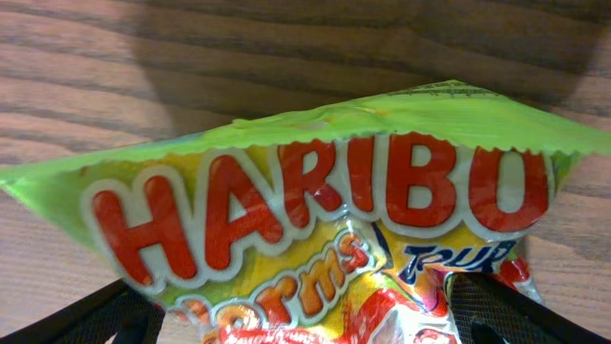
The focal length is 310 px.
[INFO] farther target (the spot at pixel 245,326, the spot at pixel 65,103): spot at pixel 65,103
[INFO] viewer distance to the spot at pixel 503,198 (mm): 66
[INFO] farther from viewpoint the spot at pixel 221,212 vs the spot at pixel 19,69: spot at pixel 19,69
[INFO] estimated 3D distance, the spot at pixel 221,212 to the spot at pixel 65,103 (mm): 83
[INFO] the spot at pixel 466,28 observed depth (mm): 85
